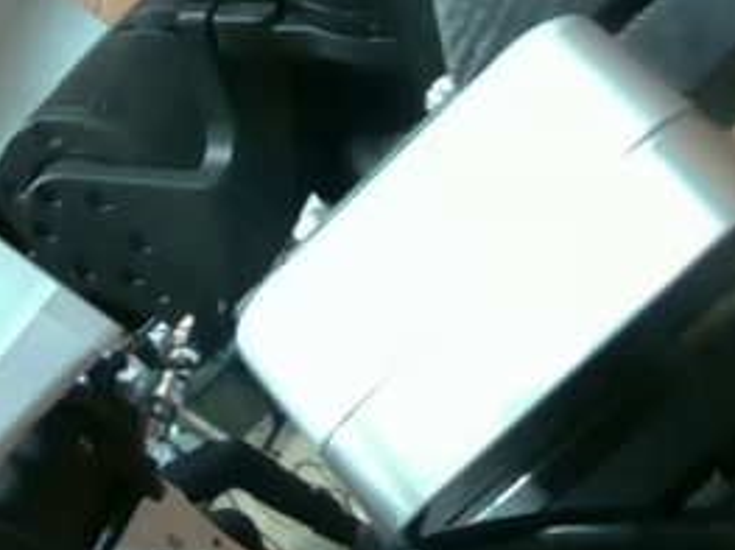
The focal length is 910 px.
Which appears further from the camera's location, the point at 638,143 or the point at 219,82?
the point at 219,82

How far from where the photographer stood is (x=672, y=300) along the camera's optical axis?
2.87 inches

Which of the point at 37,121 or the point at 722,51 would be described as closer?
the point at 722,51

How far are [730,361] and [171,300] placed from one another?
0.137m

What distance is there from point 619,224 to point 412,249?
0.016m

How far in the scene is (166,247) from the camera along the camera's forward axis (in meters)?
0.207

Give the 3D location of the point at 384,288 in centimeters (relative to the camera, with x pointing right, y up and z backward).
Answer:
(0.1, -0.1, -7.5)

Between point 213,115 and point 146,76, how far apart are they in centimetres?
2.9

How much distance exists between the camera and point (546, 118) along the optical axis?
74 mm

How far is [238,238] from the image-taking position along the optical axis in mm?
200

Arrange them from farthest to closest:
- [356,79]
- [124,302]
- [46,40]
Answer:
[46,40], [124,302], [356,79]

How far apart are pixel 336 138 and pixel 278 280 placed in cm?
12.5

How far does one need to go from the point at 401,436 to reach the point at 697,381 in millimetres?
63

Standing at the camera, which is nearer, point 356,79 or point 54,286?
point 356,79

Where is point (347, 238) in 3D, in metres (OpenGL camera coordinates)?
(-0.002, 0.003, -0.077)

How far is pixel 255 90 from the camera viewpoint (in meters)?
0.192

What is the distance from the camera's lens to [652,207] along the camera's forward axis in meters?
0.070

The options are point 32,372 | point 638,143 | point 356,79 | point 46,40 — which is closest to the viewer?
point 638,143

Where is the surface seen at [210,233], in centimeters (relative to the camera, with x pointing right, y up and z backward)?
(-3.5, 0.9, -19.8)

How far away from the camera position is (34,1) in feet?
11.500

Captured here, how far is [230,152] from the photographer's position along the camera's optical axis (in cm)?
19.2

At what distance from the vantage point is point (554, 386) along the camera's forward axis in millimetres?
71

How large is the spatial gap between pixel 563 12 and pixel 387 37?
0.291 feet
